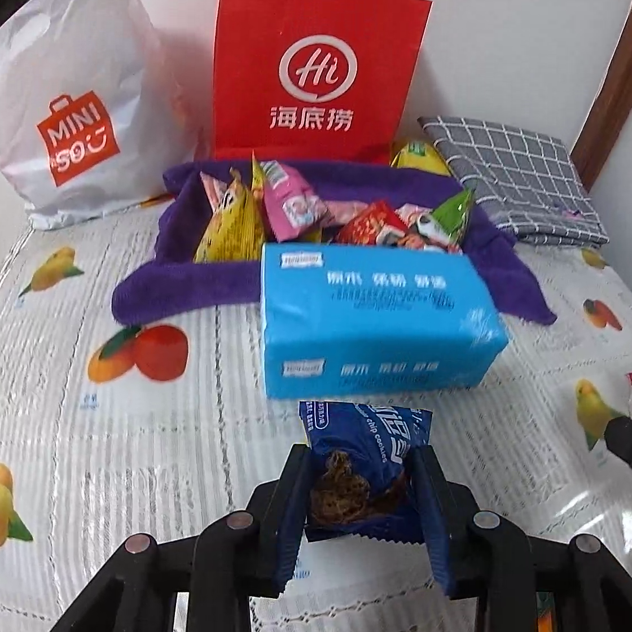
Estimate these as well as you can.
Prompt: Rebuilding this photo as paper cutout layers, should the blue cookie packet at x=362, y=492 be placed in front of the blue tissue pack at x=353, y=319?
Response: Yes

Prompt: Measuring x from the photo's centre, increasing to the left, is the grey checked cloth at x=522, y=176's horizontal error positive or negative?
Response: Negative

